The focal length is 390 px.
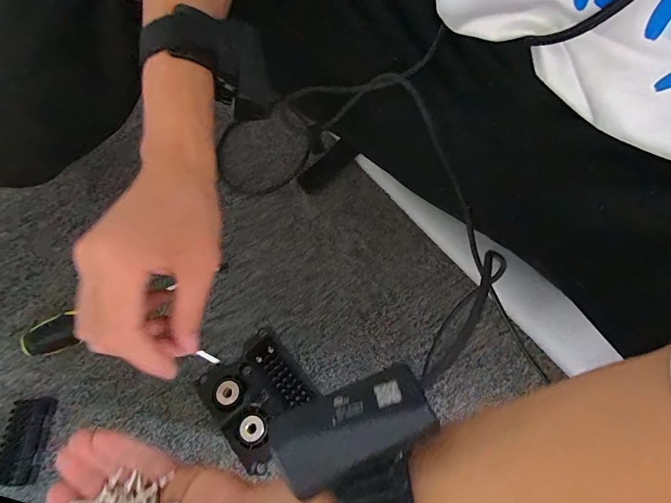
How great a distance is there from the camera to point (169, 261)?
227 mm

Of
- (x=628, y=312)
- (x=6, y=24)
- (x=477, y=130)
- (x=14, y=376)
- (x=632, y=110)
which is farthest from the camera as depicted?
(x=14, y=376)

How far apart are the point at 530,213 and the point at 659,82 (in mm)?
113

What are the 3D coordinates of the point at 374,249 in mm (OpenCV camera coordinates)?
(43, -2, 437)

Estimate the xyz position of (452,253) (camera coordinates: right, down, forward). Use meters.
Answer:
(0.126, 0.002, 0.422)

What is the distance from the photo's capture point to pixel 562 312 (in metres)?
0.385

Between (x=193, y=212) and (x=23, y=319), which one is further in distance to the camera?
(x=23, y=319)

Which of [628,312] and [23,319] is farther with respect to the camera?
[23,319]

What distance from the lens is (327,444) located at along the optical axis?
169 millimetres

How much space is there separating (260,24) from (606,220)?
0.943 feet

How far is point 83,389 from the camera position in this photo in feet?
1.286

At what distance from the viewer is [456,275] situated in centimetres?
41.9

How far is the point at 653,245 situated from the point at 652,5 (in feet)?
0.393

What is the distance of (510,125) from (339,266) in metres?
0.221

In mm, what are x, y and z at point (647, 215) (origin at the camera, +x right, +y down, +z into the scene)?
(174, -20, 218)

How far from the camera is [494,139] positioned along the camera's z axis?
0.296 m

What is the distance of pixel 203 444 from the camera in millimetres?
368

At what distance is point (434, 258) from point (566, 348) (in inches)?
5.90

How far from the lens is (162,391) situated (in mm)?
390

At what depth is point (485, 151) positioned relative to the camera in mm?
304

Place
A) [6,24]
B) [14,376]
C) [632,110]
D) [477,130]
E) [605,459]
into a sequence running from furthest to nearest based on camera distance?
[14,376] → [6,24] → [477,130] → [632,110] → [605,459]

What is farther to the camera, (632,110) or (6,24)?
(6,24)

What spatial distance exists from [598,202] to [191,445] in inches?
15.07
